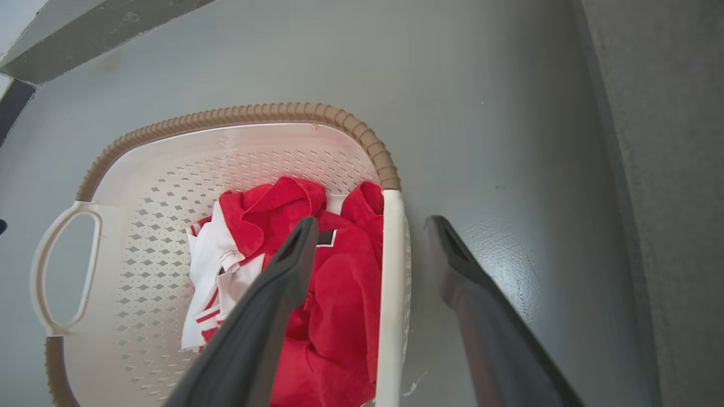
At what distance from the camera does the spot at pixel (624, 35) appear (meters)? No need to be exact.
Approx. 0.13 meters.
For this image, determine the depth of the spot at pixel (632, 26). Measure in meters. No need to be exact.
Approx. 0.13 meters.
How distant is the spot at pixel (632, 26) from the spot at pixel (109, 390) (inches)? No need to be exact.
Approx. 17 inches.
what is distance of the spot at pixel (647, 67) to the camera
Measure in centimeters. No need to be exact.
Approx. 12 centimeters.
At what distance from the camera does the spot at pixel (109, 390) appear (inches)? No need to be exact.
Approx. 8 inches.
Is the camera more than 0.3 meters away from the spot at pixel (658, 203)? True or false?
False.
